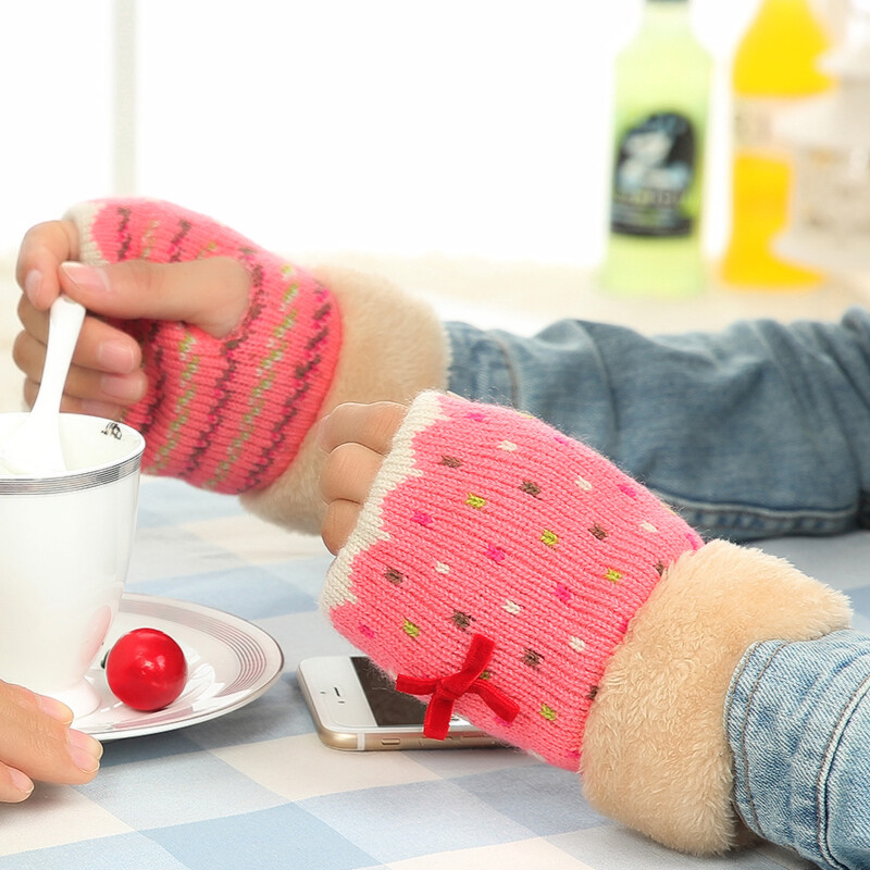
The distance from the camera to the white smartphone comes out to 69 centimeters.
